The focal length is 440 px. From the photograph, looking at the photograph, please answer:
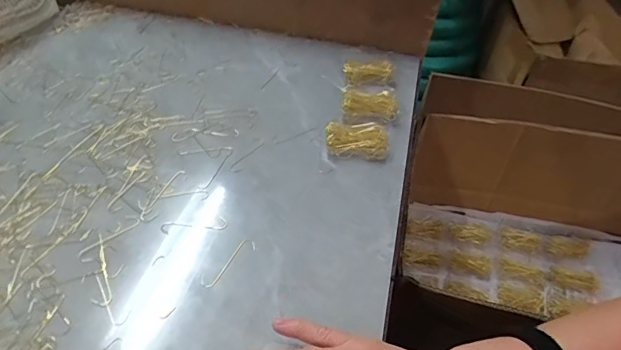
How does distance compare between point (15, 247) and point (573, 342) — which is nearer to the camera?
point (573, 342)

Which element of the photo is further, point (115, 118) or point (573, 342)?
point (115, 118)

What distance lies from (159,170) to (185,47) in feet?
0.905

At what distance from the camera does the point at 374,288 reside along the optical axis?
1.259 feet

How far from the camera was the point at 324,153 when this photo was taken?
511 millimetres

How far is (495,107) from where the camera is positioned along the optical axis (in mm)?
1282

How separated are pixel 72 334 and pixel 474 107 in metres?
1.214

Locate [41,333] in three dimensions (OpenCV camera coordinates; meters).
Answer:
(-0.212, 0.125, 0.340)

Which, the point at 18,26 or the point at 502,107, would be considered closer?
the point at 18,26

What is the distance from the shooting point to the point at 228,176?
0.473 m

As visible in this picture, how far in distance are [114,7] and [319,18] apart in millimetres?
356

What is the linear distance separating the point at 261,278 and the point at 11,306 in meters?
0.205

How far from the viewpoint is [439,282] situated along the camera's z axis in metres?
0.745

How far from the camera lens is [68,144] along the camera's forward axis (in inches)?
19.67

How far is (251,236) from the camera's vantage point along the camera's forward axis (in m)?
0.419

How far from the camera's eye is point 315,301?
0.371 meters

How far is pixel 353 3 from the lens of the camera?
671 millimetres

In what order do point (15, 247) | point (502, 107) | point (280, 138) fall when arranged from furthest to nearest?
point (502, 107) → point (280, 138) → point (15, 247)

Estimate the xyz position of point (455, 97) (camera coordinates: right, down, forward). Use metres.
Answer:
(0.425, -0.227, 1.283)

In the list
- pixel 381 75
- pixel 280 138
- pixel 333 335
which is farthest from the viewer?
pixel 381 75

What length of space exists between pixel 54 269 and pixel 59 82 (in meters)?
0.319

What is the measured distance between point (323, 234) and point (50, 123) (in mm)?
362

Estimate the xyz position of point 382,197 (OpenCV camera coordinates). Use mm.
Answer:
(77, 24, 470)
